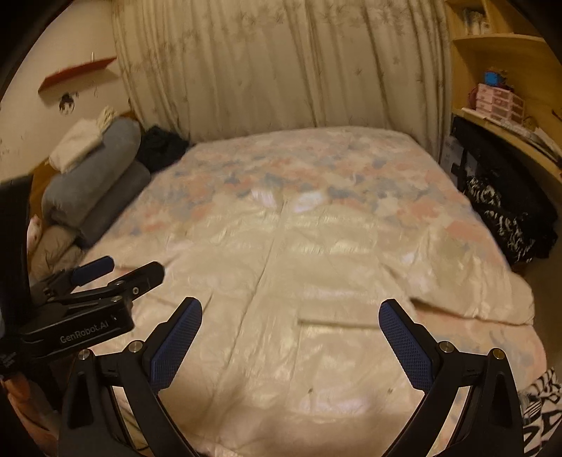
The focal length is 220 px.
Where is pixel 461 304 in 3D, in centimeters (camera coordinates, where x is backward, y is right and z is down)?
(-35.5, 41.0, 15.3)

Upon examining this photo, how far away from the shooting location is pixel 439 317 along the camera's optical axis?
367 millimetres

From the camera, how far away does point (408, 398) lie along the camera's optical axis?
241mm

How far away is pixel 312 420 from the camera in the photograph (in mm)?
251

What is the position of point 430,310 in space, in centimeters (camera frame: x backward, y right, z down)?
(-38.5, 33.3, 16.4)

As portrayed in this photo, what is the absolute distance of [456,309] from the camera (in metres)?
0.352

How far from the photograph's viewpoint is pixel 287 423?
252 mm

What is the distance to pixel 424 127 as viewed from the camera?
1.217m

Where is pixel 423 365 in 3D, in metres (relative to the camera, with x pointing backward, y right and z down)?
(-0.062, 0.056, 0.051)

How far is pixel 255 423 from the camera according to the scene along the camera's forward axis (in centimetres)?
25.7

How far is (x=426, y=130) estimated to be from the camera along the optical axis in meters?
1.230

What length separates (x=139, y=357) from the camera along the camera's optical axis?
0.059m
